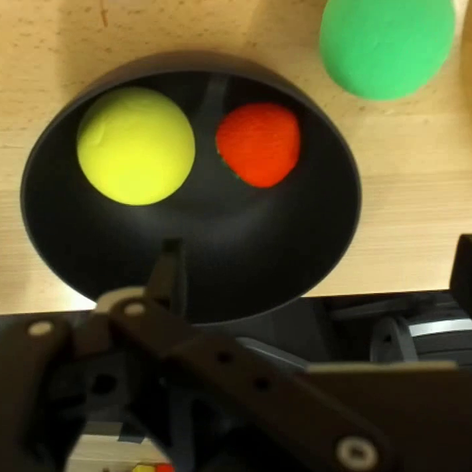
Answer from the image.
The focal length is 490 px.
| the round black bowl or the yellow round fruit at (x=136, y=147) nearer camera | yellow round fruit |
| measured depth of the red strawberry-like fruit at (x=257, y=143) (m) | 0.25 |
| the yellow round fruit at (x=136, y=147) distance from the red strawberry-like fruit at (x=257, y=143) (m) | 0.06 |
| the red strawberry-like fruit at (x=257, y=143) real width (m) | 0.04 |
